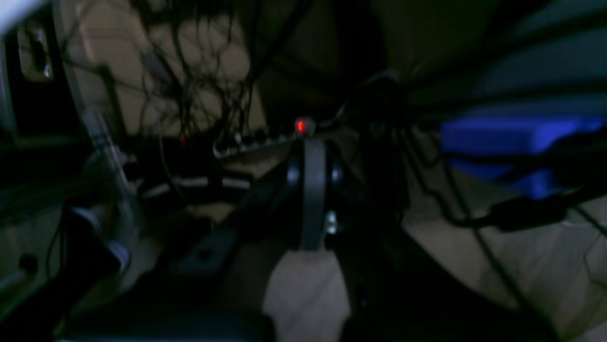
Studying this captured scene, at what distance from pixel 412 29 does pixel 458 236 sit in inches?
8.88

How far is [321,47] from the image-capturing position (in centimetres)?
24.9

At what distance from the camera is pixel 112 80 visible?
28.0 cm

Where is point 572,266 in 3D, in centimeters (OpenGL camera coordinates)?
(30.8, -10.8, -29.4)

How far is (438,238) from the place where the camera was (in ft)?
0.967

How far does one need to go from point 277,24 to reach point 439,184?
0.236m

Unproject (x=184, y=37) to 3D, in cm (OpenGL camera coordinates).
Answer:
(-12.7, 13.9, -26.2)

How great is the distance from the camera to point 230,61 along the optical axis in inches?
10.39

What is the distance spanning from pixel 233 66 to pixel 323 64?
0.304 feet

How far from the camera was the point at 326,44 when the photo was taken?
24.9 cm

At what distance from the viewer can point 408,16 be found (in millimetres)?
230

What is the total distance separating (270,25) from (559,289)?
17.37 inches

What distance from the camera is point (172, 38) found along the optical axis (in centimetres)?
26.4

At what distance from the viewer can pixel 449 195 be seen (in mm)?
284

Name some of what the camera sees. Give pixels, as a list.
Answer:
- power strip [256, 139]
